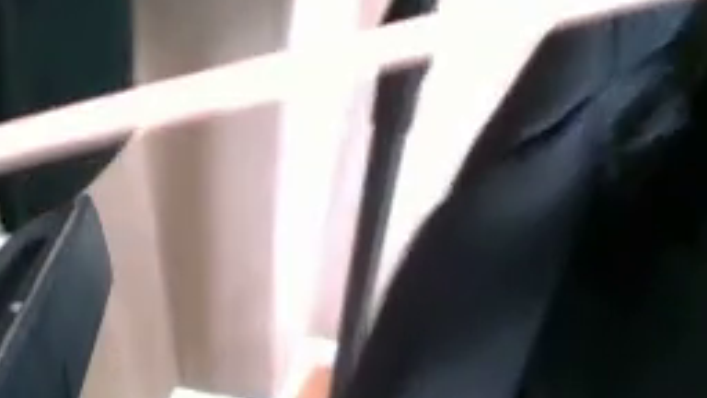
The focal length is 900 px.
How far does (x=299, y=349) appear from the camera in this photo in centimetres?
119.5

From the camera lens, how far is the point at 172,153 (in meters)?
0.866

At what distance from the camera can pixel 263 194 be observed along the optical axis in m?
0.888

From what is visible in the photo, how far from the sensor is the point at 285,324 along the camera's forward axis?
1102 mm

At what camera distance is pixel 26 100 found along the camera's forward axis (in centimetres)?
44.9

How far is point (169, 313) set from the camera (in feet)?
3.521

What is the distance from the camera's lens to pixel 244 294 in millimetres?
1021

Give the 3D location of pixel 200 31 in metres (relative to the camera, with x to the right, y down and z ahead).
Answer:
(-0.121, -0.131, 0.723)

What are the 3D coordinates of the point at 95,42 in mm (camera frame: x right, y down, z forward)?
(-141, -85, 502)

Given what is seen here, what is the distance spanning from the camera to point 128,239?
0.906 metres

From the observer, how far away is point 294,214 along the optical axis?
0.946 m
